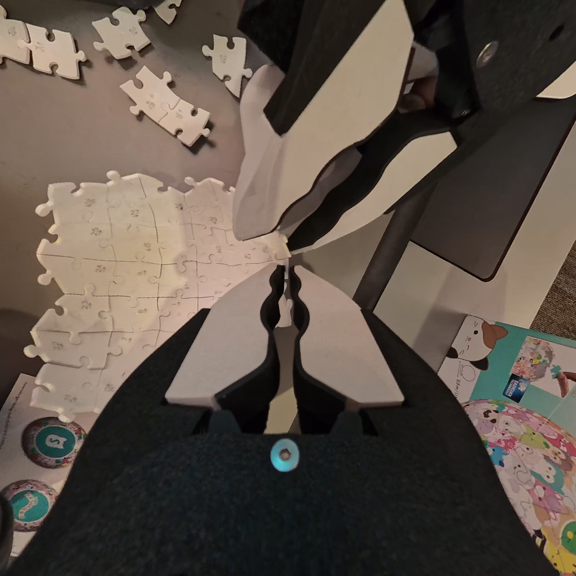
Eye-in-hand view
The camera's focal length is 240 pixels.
farther one between point (66, 394) and point (269, 155) = point (66, 394)
distance camera to point (202, 342) (meters) = 0.079
camera-nearest of point (13, 167) and point (444, 157) = point (444, 157)
point (195, 39) camera depth (meters) = 0.173
point (11, 503) camera range (meters) = 0.189
